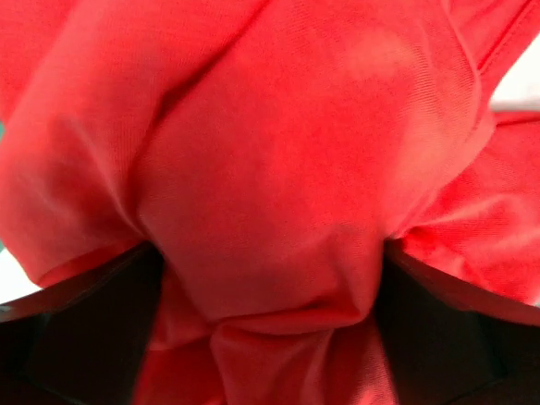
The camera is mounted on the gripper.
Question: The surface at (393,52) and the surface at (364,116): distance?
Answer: ~2.0 centimetres

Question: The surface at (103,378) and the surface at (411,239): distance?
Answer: ~11.2 centimetres

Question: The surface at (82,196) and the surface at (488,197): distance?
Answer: ~14.8 centimetres

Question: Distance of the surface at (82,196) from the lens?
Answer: ~11.1 centimetres

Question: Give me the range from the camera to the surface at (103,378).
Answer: ~8.7 centimetres

